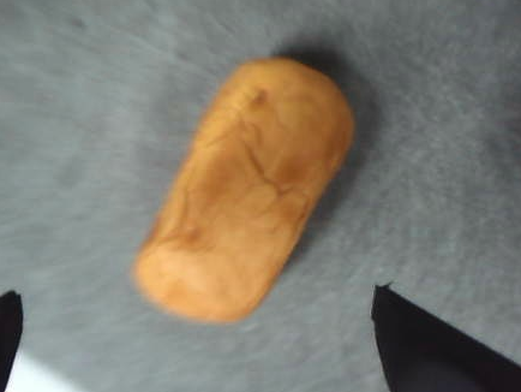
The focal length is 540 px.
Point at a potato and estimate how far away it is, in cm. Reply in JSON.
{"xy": [246, 191], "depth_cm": 16.1}
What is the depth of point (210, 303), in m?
0.17
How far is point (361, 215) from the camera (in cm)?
20.0
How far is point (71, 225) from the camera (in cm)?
23.4
